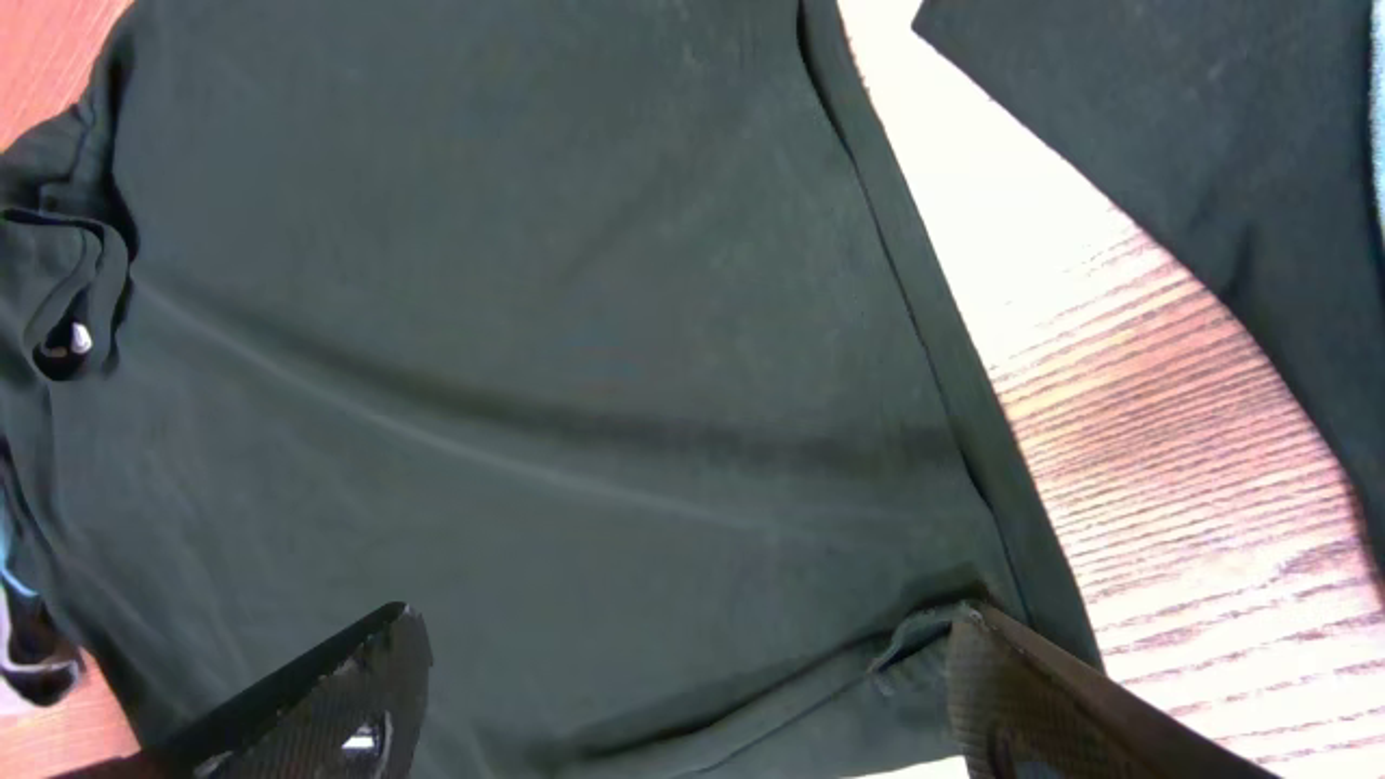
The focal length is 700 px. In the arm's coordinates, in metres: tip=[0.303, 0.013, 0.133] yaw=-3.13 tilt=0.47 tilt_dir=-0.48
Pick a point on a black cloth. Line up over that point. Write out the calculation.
Black cloth: at (1199, 98)
Where the gripper would land: (875, 409)
Error right in the image ≈ 0.073 m
Error up in the image ≈ 0.086 m
Image right, in the arm's axes = (cos(yaw), sin(yaw)) = (cos(-3.13), sin(-3.13)) = (-1.000, -0.012)
Image up, in the arm's axes = (-sin(yaw), cos(yaw)) = (0.012, -1.000)
Move = error right · image right + error up · image up = 0.073 · (-1.000, -0.012) + 0.086 · (0.012, -1.000) = (-0.072, -0.087) m
New position = tip + move = (0.303, 0.013) + (-0.072, -0.087) = (0.231, -0.074) m
Distance to move = √((-0.072)² + (-0.087)²) = 0.113 m
Lined up before the move (within 0.02 m)? 0.113 ≥ 0.02, so no
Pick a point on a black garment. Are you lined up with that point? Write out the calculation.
Black garment: at (526, 375)
Where the gripper would land: (875, 409)
Error right in the image ≈ -0.137 m
Error up in the image ≈ -0.001 m
Image right, in the arm's axes = (cos(yaw), sin(yaw)) = (cos(-3.13), sin(-3.13)) = (-1.000, -0.012)
Image up, in the arm's axes = (-sin(yaw), cos(yaw)) = (0.012, -1.000)
Move = error right · image right + error up · image up = -0.137 · (-1.000, -0.012) + (-0.001) · (0.012, -1.000) = (0.137, 0.003) m
New position = tip + move = (0.303, 0.013) + (0.137, 0.003) = (0.440, 0.016) m
Distance to move = √(0.137² + 0.003²) = 0.137 m
Lined up (within 0.02 m)? 0.137 ≥ 0.02, so no
